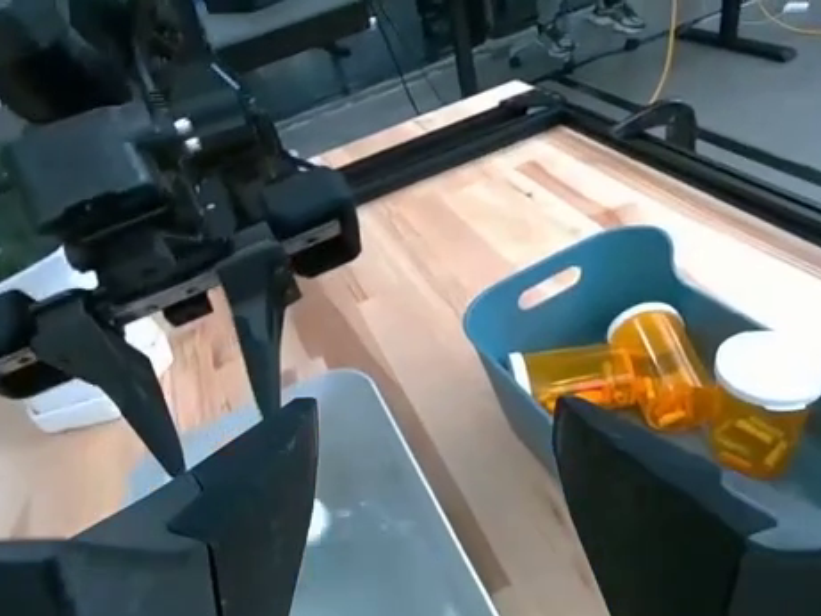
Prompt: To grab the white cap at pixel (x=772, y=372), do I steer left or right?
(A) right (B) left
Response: (A) right

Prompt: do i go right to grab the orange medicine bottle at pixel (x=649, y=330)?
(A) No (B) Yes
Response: (B) Yes

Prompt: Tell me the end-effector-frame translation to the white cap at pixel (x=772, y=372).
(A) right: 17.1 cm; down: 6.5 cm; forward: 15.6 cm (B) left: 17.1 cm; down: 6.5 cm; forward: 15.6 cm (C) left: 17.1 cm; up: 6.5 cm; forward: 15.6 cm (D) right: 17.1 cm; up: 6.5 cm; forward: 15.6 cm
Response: (A) right: 17.1 cm; down: 6.5 cm; forward: 15.6 cm

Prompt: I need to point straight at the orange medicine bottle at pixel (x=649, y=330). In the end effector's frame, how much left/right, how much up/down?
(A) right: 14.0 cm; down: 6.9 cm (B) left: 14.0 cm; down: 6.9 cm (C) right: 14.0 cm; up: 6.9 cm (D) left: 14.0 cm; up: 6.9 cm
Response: (A) right: 14.0 cm; down: 6.9 cm

